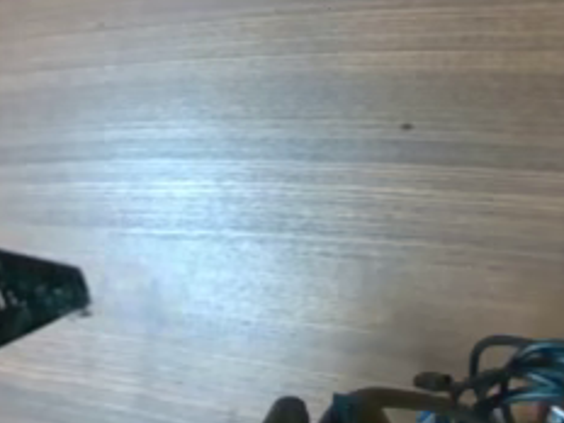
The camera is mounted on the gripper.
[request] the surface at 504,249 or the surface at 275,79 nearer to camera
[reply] surface at 504,249
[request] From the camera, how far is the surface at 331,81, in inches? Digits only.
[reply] 17.7
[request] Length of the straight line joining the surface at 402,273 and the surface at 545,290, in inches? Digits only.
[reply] 2.9
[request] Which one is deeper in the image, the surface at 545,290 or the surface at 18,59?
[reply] surface at 18,59
